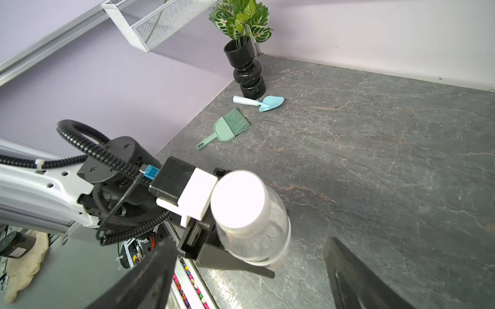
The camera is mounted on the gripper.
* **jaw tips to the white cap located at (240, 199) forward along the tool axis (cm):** 2.9
